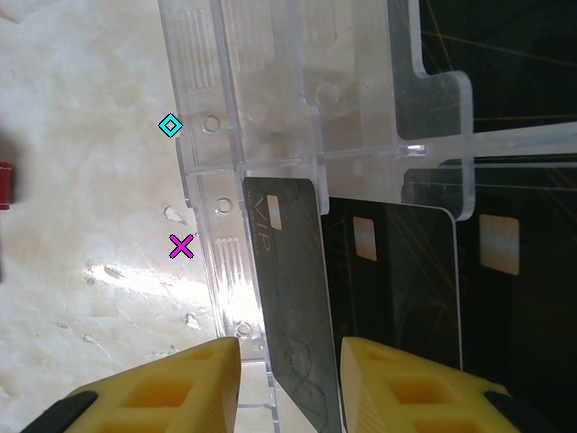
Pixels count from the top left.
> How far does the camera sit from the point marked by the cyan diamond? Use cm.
16cm
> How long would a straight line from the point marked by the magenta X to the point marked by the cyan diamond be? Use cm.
6cm
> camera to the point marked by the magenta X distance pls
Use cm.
17cm
